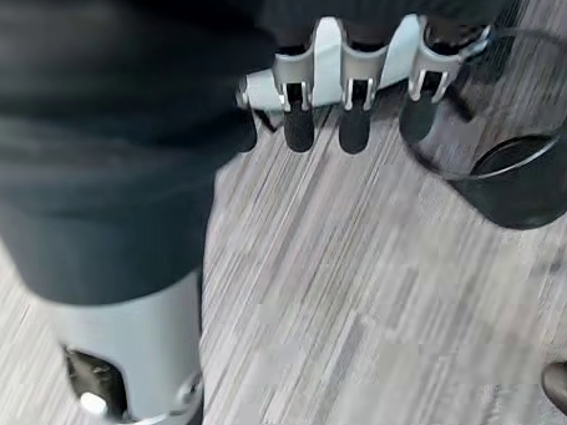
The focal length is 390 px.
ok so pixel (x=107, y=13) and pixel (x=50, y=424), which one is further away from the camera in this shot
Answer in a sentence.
Pixel (x=50, y=424) is further.
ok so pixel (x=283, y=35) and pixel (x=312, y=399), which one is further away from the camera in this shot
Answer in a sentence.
Pixel (x=312, y=399) is further.
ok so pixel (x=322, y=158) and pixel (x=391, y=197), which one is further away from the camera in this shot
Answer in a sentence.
Pixel (x=322, y=158) is further.
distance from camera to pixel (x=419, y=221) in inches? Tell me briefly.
29.1 inches from the camera.
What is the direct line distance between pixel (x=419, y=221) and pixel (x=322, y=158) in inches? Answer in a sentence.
I get 12.1 inches.
